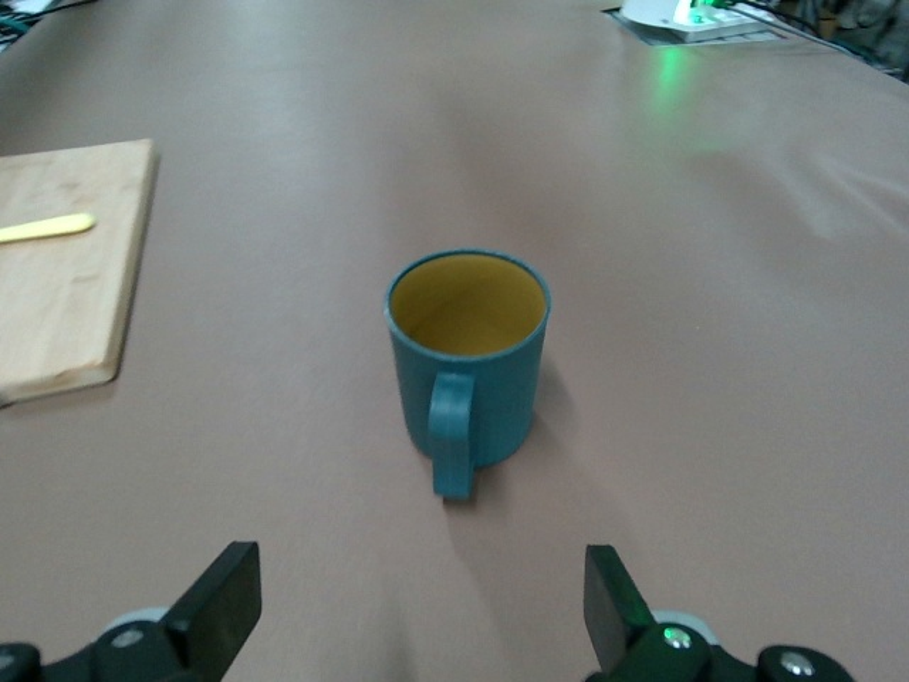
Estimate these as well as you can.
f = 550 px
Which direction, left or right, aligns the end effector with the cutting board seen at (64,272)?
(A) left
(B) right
(A) left
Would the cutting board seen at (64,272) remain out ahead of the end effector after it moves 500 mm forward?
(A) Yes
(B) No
(B) No
